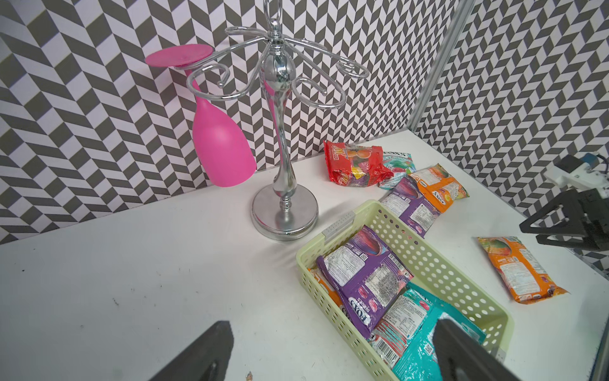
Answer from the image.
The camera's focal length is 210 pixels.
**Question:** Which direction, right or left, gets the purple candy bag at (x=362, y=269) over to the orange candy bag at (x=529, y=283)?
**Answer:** right

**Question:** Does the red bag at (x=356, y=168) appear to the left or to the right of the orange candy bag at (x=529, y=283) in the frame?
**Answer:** left

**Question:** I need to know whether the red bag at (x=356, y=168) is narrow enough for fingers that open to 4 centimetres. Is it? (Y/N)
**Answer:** N

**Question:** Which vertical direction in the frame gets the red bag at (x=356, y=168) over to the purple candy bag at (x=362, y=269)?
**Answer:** down

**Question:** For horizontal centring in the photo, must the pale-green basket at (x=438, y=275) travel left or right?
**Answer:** left

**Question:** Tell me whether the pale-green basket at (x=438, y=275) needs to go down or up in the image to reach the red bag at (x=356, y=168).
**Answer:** up

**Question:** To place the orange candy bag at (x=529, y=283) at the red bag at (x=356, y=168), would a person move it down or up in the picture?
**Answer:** up

